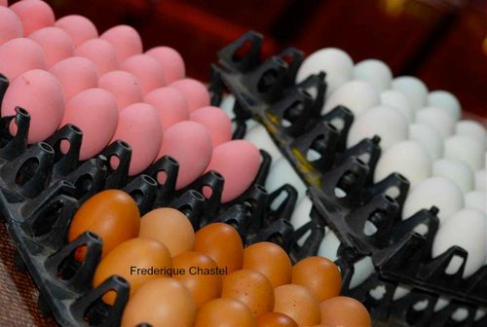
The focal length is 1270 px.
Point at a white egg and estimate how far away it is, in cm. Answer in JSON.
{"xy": [379, 127], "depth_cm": 113.8}
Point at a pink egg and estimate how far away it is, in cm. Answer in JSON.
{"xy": [93, 119], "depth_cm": 94.0}
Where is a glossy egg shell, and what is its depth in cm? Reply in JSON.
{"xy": [132, 259], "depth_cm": 83.3}
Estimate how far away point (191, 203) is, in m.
0.950
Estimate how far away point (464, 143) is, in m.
1.224
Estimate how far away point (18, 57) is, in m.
0.948
